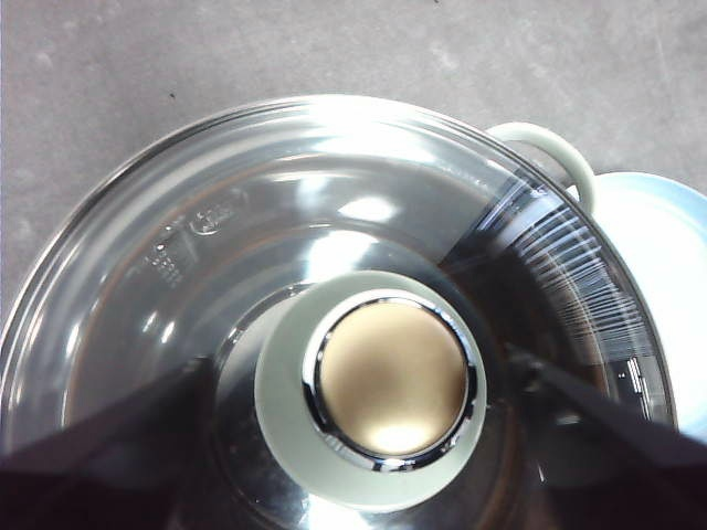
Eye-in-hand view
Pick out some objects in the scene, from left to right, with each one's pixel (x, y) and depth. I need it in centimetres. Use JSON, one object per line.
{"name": "glass pot lid", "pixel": [230, 228], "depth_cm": 22.0}
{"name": "light blue plate", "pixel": [657, 224], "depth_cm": 37.8}

